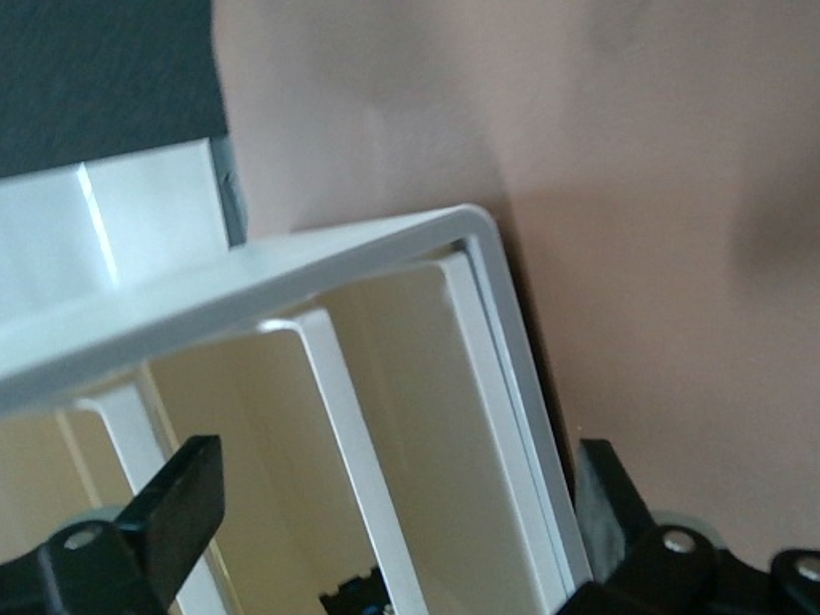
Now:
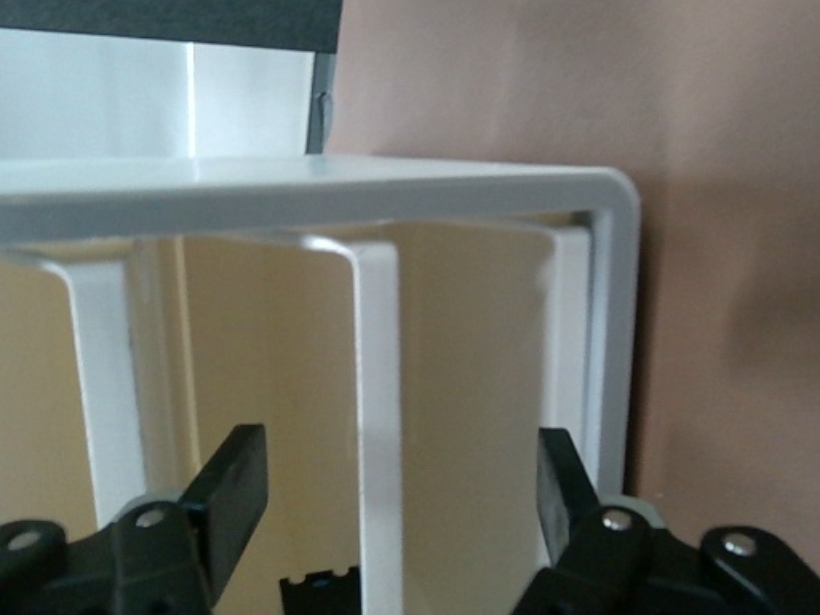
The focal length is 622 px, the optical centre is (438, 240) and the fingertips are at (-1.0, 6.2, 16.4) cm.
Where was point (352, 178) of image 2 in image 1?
[280, 270]
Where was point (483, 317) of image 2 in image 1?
[410, 341]
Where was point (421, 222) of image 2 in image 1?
[341, 285]
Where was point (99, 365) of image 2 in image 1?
[139, 464]
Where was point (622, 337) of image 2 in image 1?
[516, 324]
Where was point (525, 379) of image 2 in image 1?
[458, 380]
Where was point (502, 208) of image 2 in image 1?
[396, 258]
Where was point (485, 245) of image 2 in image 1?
[394, 287]
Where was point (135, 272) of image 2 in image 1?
[143, 388]
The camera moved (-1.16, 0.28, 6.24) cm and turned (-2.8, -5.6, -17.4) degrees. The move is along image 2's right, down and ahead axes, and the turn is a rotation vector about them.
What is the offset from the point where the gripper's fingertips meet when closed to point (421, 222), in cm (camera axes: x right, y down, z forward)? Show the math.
Same point in image 1: (341, 285)
Lens distortion: small
Corrected for the turn = (341, 285) rotated by (2.8, 5.6, 17.4) degrees = (397, 233)
Parallax in x = 397 - 421 = -24 px
Pixels from centre = 397 - 438 = -41 px
Depth = (focal length × move right - pixels from centre × move ahead) / parallax = (622 × (-1.16) - (-41) × 6.24) / (-24) = (-721.52 - (-255.84)) / (-24) = -465.68 / (-24) = 19.4 cm
Right of the camera = (x - centre x) × depth / focal length = (421 - 438) × 19.4 / 622 = -0.5 cm
Down from the camera = (y - centre y) × depth / focal length = (222 - 240) × 19.4 / 622 = -0.6 cm
Offset = (right, down, depth) - fingertips = (-0.5, -0.6, 19.4) - (-1.0, 6.2, 16.4) = (0.5, -6.8, 3.0) cm
Is that point where the fingertips would close? no
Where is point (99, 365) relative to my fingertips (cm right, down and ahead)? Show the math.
Same point in image 1: (139, 464)
Lens distortion: small
Corrected for the turn = (139, 464) rotated by (2.8, 5.6, 17.4) degrees = (168, 337)
Parallax in x = 168 - 99 = 69 px
Pixels from centre = 168 - 438 = -270 px
Depth = (focal length × move right - pixels from centre × move ahead) / parallax = (622 × (-1.16) - (-270) × 6.24) / 69 = (-721.52 - (-1684.8)) / 69 = 963.28 / 69 = 14.0 cm
Right of the camera = (x - centre x) × depth / focal length = (99 - 438) × 14.0 / 622 = -7.6 cm
Down from the camera = (y - centre y) × depth / focal length = (365 - 240) × 14.0 / 622 = 2.8 cm
Offset = (right, down, depth) - fingertips = (-7.6, 2.8, 14.0) - (-1.0, 6.2, 16.4) = (-6.6, -3.4, -2.4) cm
Is that point where the fingertips would close? no
